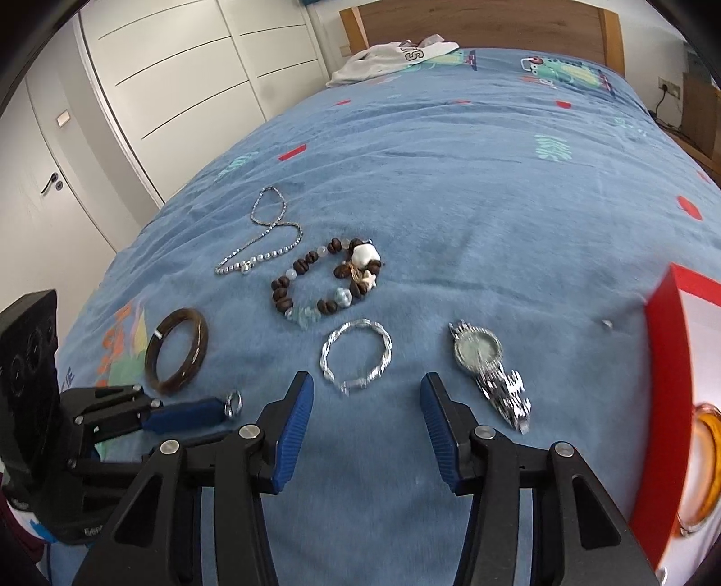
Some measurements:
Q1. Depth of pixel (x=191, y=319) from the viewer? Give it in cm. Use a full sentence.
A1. The range from the camera to pixel (x=191, y=319) is 19.5 centimetres.

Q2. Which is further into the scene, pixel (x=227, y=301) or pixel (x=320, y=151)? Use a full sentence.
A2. Comparing pixel (x=227, y=301) with pixel (x=320, y=151), the object at greater depth is pixel (x=320, y=151).

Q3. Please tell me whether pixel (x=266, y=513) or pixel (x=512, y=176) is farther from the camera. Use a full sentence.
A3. Between pixel (x=266, y=513) and pixel (x=512, y=176), the one lying at greater depth is pixel (x=512, y=176).

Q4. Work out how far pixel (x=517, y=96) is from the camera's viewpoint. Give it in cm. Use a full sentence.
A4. In this image, the depth of pixel (x=517, y=96) is roughly 39.6 centimetres.

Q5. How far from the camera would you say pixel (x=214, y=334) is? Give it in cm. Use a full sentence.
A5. The depth of pixel (x=214, y=334) is 18.1 centimetres.

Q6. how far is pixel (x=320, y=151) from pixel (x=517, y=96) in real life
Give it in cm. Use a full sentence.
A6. distance from pixel (x=517, y=96) to pixel (x=320, y=151) is roughly 45.6 centimetres

